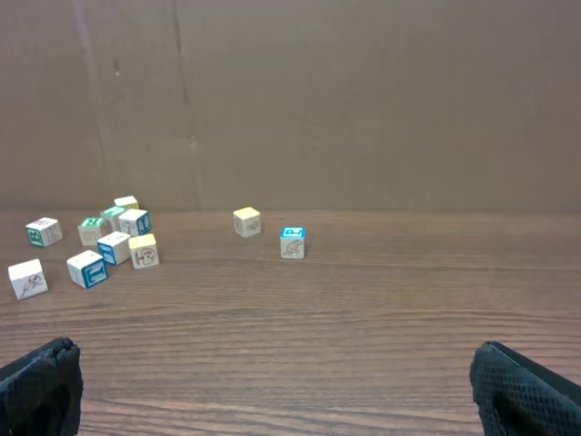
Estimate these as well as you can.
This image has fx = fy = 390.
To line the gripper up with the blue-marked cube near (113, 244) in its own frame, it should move 8.5 inches to the left and 6.3 inches down.
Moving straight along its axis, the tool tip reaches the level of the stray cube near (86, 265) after 11.9 inches.
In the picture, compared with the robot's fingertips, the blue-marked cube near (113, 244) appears higher.
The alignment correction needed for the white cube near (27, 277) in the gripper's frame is 11.1 inches to the left and 6.5 inches down.
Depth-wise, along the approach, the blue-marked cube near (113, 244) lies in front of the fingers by 13.8 inches.
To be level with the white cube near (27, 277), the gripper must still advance 11.1 inches.
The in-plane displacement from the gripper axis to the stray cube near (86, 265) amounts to 8.9 inches to the left and 6.4 inches down.
